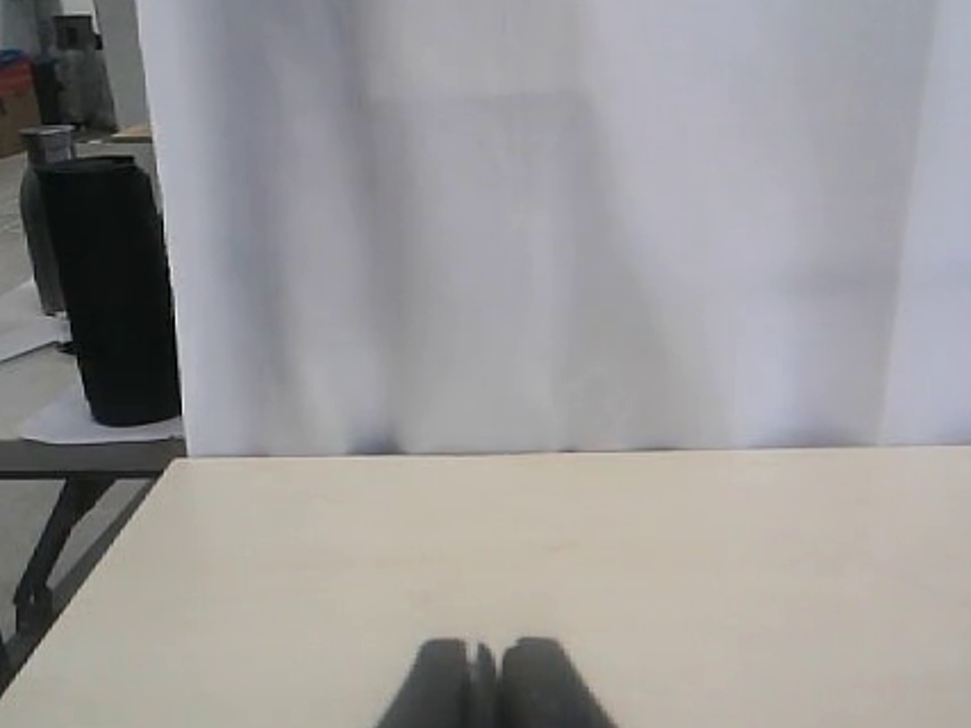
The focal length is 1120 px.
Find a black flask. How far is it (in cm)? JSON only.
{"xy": [117, 287], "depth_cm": 76.7}
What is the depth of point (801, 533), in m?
0.602
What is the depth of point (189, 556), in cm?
60.6
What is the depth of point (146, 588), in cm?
57.8
